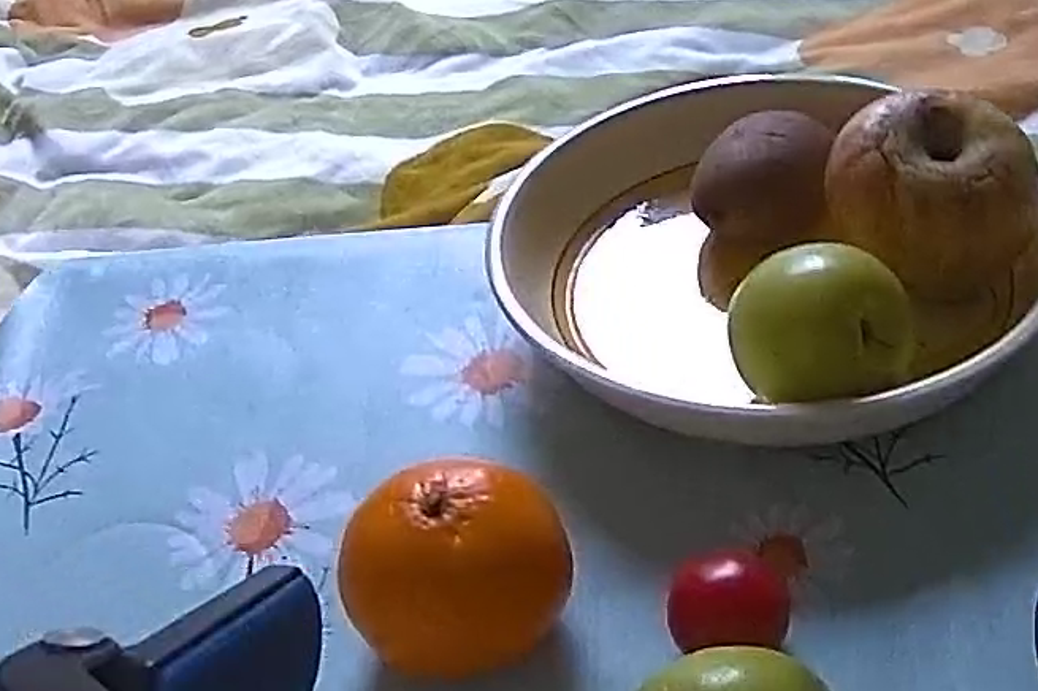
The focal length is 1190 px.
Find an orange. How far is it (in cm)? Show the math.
Pixel: (455, 563)
Edges: (421, 463), (485, 672)
Size in the image = sqrt((485 - 421)^2 + (672 - 463)^2) = 219 px
Physical size: about 5.6 cm
Distance from the camera = focal length * physical size / size in the image = 1190 * 5.6 / 219 = 30.4 cm
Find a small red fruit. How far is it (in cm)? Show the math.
Pixel: (729, 599)
Edges: (667, 602), (790, 597)
Size in the image = sqrt((790 - 667)^2 + (602 - 597)^2) = 123 px
Physical size: about 3.2 cm
Distance from the camera = focal length * physical size / size in the image = 1190 * 3.2 / 123 = 31.0 cm
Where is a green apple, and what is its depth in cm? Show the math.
Pixel: (820, 322)
Edges: (731, 347), (910, 300)
Size in the image = sqrt((910 - 731)^2 + (347 - 300)^2) = 185 px
Physical size: about 5.5 cm
Distance from the camera = focal length * physical size / size in the image = 1190 * 5.5 / 185 = 35.4 cm
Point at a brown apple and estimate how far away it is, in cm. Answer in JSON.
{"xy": [935, 195], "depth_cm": 36.5}
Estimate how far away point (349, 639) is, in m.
0.319
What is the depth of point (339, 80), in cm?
100.2
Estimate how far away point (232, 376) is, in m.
0.413
